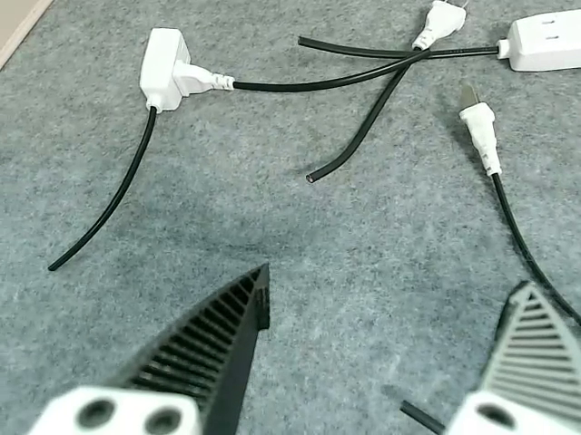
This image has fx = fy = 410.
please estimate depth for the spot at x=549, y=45 Looks like 236 millimeters.
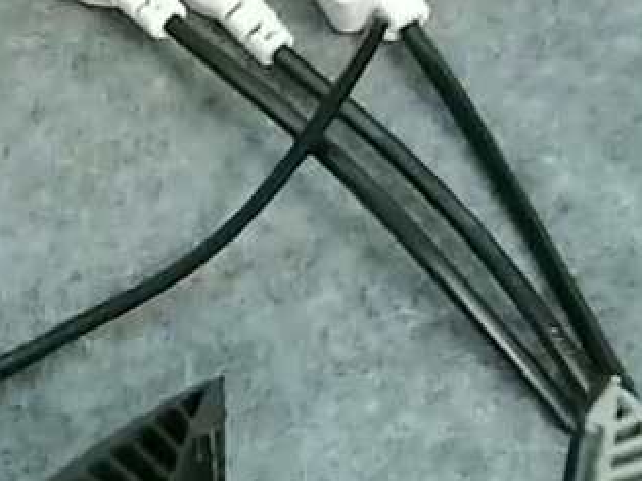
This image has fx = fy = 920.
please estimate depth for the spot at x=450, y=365 Looks like 202 millimeters.
